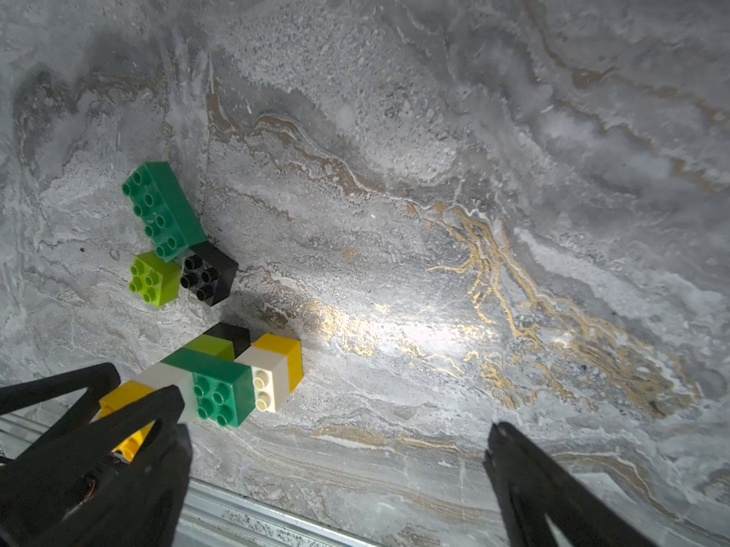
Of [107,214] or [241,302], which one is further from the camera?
[107,214]

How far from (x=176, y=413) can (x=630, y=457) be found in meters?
0.258

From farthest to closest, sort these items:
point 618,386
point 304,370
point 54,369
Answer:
point 54,369, point 304,370, point 618,386

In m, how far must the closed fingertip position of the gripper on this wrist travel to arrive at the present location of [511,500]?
0.048

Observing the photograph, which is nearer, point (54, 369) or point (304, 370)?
point (304, 370)

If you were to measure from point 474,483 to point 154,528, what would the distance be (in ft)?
0.664

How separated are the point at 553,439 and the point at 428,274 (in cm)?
11.6

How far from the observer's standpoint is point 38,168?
0.886 feet

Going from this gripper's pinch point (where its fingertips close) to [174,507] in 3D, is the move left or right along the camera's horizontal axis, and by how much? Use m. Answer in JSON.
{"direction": "left", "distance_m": 0.047}

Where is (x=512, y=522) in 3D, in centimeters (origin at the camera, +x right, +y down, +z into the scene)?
(4.1, 6.5, 8.9)

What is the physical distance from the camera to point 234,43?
0.180 m

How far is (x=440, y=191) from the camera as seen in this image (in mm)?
169

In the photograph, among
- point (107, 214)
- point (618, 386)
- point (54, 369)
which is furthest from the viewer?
point (54, 369)

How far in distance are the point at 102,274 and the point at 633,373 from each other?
41.3 centimetres

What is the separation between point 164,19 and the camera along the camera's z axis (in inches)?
7.43

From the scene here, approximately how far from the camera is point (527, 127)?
0.149 m

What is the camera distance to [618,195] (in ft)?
0.482

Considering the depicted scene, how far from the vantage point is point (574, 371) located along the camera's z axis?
175mm

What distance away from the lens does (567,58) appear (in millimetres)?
138

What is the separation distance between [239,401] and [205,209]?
13.2cm

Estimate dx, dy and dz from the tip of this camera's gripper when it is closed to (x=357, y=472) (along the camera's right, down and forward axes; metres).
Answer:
(-0.001, 0.101, 0.154)

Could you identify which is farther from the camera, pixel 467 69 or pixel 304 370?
pixel 304 370

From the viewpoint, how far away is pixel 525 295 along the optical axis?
0.561 feet

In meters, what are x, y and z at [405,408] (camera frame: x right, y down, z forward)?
(0.027, 0.087, 0.217)

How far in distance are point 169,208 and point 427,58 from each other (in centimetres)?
19.1

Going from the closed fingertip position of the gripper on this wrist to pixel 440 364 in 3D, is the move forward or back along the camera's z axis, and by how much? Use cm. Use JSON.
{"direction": "forward", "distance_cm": 10.2}

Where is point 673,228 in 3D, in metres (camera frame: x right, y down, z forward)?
(0.136, -0.019, 0.145)
